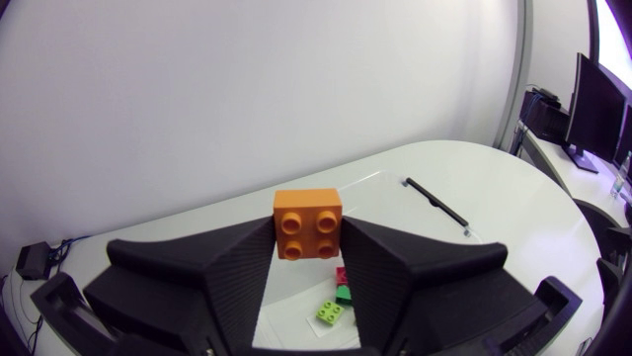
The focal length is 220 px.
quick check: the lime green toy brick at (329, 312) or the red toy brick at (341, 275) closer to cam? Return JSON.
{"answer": "lime green toy brick"}
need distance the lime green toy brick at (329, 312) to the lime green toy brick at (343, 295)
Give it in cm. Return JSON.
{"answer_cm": 3.6}
